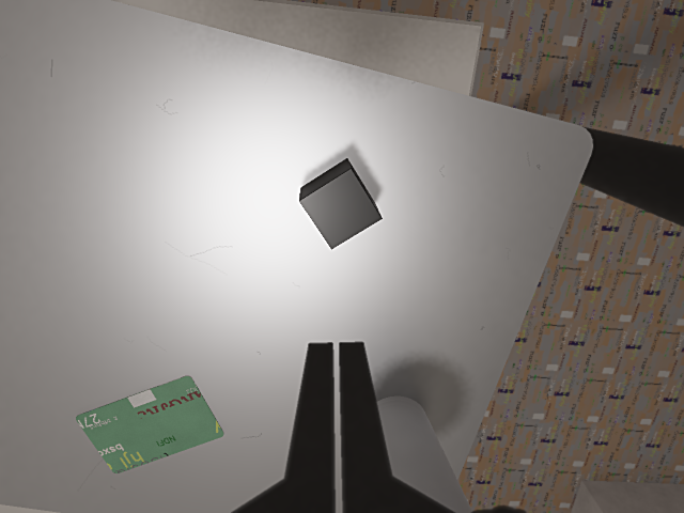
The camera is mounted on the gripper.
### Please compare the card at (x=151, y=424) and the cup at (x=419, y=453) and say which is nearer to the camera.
The cup.

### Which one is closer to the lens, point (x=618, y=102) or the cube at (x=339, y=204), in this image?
The cube at (x=339, y=204).

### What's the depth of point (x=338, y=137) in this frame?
28.4 cm.

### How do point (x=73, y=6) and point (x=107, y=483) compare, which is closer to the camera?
Point (x=73, y=6).

